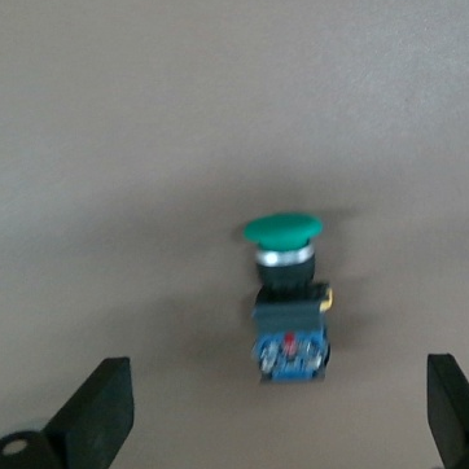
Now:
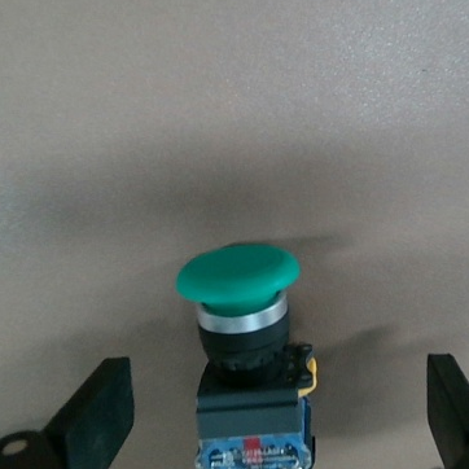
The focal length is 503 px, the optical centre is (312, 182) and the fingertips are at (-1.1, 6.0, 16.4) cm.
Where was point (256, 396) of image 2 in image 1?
[293, 307]
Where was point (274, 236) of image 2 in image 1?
[304, 208]
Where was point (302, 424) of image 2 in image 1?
[322, 327]
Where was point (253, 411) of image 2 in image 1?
[290, 316]
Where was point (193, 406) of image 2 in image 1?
[252, 314]
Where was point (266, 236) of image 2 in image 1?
[299, 208]
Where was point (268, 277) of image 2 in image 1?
[302, 229]
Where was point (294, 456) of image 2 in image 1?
[317, 347]
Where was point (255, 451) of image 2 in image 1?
[292, 343]
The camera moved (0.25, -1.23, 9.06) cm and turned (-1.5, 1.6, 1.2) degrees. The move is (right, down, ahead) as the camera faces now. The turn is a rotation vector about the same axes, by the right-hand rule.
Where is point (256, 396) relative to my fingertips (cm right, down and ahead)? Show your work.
Same point in image 1: (293, 307)
Lens distortion: small
Corrected for the turn = (293, 307) rotated by (1.5, -1.6, -1.2) degrees = (282, 294)
Disparity in y = 294 - 396 = -102 px
Pixels from centre = 294 - 182 = 112 px
Depth = (focal length * move down - pixels from centre * move ahead) / disparity = (503 * (-1.23) - 112 * 9.06) / (-102) = (-618.69 - 1014.72) / (-102) = -1633.41 / (-102) = 16.0 cm
Right of the camera = (x - centre x) * depth / focal length = (256 - 312) * 16.0 / 503 = -1.8 cm
Down from the camera = (y - centre y) * depth / focal length = (396 - 182) * 16.0 / 503 = 6.8 cm
Offset = (right, down, depth) - fingertips = (-1.8, 6.8, 16.0) - (-1.1, 6.0, 16.4) = (-0.7, 0.8, -0.4) cm
Would the fingertips close on that exact spot? yes
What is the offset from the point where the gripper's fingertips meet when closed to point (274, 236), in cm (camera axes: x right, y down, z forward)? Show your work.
Same point in image 1: (304, 208)
Lens distortion: small
Corrected for the turn = (304, 208) rotated by (1.5, -1.6, -1.2) degrees = (290, 195)
Disparity in y = 195 - 236 = -41 px
Pixels from centre = 195 - 182 = 13 px
Depth = (focal length * move down - pixels from centre * move ahead) / disparity = (503 * (-1.23) - 13 * 9.06) / (-41) = (-618.69 - 117.78) / (-41) = -736.47 / (-41) = 18.0 cm
Right of the camera = (x - centre x) * depth / focal length = (274 - 312) * 18.0 / 503 = -1.4 cm
Down from the camera = (y - centre y) * depth / focal length = (236 - 182) * 18.0 / 503 = 1.9 cm
Offset = (right, down, depth) - fingertips = (-1.4, 1.9, 18.0) - (-1.1, 6.0, 16.4) = (-0.3, -4.1, 1.6) cm
Would the fingertips close on that exact spot? no
